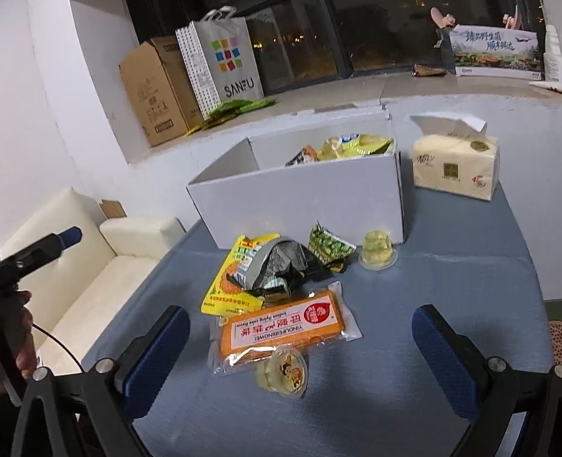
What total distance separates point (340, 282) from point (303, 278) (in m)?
0.04

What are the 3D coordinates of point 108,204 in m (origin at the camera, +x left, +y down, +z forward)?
(0.896, -0.127, 1.180)

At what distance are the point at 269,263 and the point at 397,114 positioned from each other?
15.32 inches

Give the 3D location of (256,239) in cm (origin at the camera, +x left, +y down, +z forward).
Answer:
(3.4, 1.6, 38.1)

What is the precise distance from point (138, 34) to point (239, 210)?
114.4 centimetres

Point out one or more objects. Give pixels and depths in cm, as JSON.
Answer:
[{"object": "grey crumpled pack", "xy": [277, 269], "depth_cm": 27.0}, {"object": "yellow sunflower-seed pack", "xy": [224, 283], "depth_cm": 33.2}, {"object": "white box", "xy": [303, 195], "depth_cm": 31.3}, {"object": "green pea pack", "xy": [329, 245], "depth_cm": 30.0}, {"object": "white sofa", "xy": [98, 261], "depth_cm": 112.8}, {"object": "tissue pack", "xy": [456, 165], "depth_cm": 31.6}]

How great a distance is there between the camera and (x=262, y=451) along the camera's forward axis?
0.16 metres

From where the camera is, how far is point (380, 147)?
0.907 feet

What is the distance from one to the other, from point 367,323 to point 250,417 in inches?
5.60

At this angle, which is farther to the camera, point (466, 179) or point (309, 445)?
point (466, 179)

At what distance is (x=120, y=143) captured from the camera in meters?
0.87

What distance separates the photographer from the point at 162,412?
213 mm

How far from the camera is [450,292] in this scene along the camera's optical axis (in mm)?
228

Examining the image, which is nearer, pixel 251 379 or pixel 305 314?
pixel 251 379

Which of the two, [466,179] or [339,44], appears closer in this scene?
[466,179]

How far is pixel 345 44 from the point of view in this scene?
2.764 ft

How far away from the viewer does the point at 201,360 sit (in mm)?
262

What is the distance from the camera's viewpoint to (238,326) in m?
0.27
